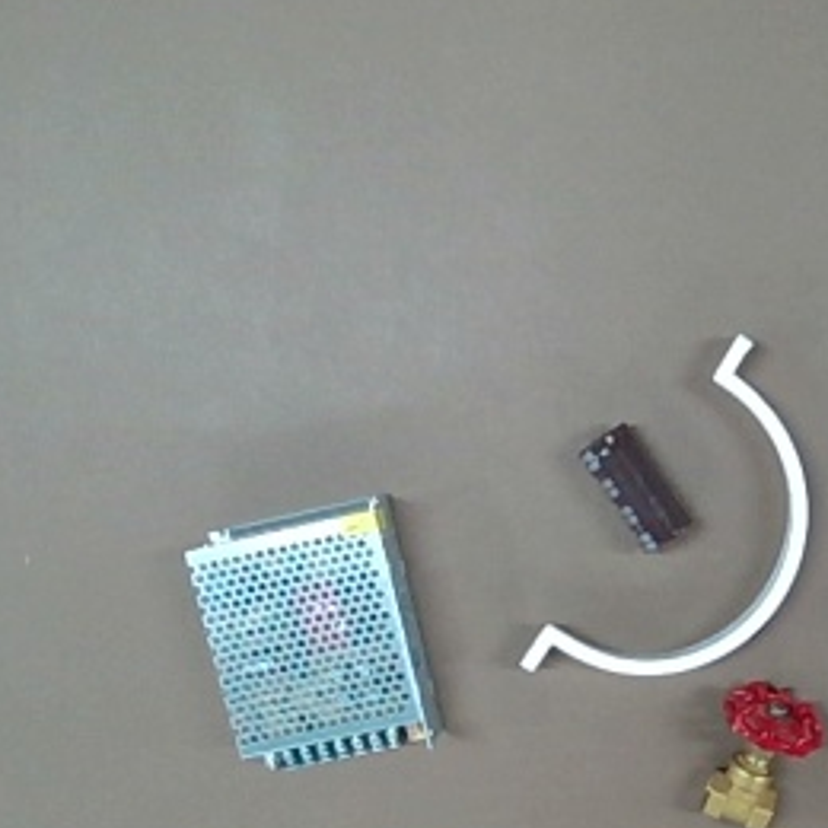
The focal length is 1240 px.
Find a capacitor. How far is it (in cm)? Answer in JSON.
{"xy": [638, 488], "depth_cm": 61.1}
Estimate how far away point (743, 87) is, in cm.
60.5
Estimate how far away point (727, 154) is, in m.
0.610
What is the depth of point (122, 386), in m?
0.642
